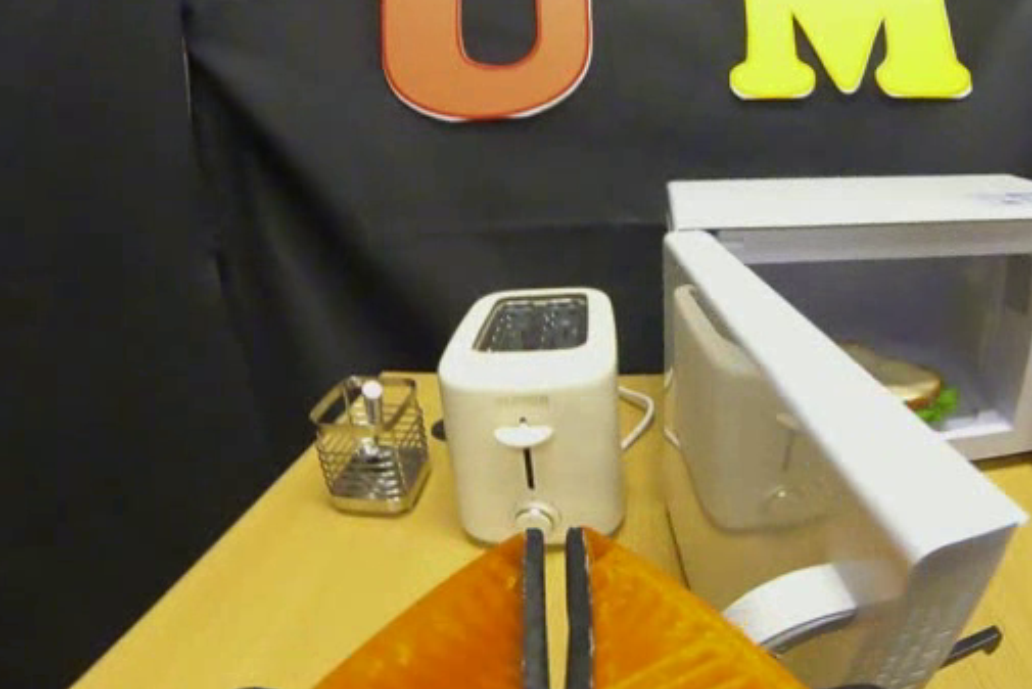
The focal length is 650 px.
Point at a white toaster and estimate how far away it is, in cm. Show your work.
Position in the image: (530, 414)
Opposite edges: (444, 419), (619, 411)
Apparent size = sqrt((619 - 444)^2 + (419 - 411)^2) = 175 px
Real size: about 10.6 cm
Depth = focal length * real size / apparent size = 650 * 10.6 / 175 = 39.4 cm
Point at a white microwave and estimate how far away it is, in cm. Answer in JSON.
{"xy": [939, 301], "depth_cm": 54.6}
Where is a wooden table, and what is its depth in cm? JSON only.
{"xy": [254, 628], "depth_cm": 31.4}
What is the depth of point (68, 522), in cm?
52.4
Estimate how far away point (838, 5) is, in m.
0.721
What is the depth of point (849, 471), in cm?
12.7
